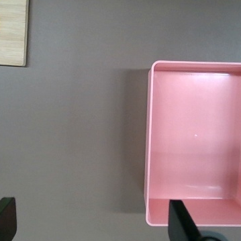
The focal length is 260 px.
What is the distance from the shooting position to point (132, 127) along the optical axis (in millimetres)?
597

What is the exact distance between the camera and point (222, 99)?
1.963ft

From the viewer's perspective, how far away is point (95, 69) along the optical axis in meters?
0.57

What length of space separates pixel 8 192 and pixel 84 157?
0.652ft

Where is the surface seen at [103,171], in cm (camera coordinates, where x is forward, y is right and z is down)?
(60.9, -4.1, 11.8)

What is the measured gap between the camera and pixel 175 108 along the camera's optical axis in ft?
1.95

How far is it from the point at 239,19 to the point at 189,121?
25.0cm

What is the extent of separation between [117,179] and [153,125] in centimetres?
15.2

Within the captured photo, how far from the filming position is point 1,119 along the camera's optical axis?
1.895ft

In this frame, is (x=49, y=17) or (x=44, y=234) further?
(x=44, y=234)

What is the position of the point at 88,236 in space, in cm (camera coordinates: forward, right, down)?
(63.1, -7.6, 27.9)

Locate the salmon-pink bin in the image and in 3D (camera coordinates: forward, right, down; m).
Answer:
[211,141], at (0.612, 0.210, 0.049)

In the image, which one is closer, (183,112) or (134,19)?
(134,19)

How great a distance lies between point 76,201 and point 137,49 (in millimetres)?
380

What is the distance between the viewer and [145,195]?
564mm

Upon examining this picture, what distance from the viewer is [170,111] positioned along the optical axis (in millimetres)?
596

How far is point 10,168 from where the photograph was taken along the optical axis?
596mm
